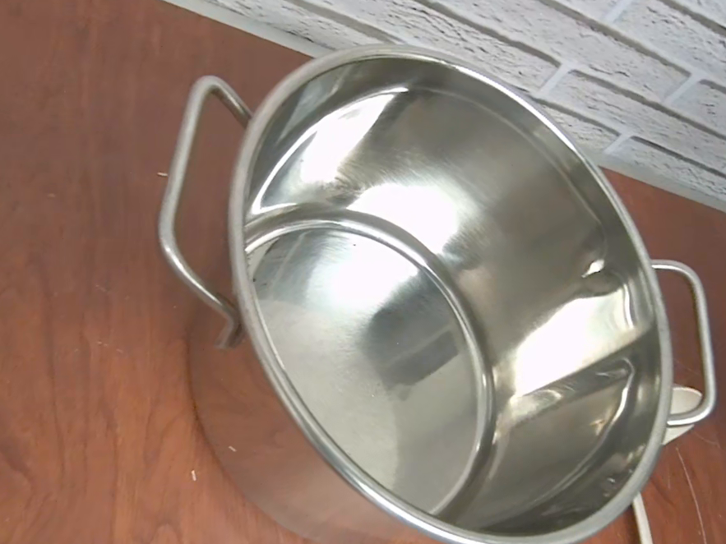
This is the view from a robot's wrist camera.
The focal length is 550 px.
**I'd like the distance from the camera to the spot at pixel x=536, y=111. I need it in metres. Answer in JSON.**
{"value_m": 0.357}

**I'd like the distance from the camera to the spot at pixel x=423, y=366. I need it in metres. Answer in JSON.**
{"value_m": 0.434}

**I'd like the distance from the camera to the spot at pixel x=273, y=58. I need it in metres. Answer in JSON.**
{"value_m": 0.505}

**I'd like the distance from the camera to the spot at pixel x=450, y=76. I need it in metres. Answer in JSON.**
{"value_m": 0.347}

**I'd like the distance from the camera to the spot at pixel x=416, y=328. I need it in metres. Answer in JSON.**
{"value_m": 0.444}

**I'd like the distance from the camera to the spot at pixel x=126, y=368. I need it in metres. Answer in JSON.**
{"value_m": 0.344}

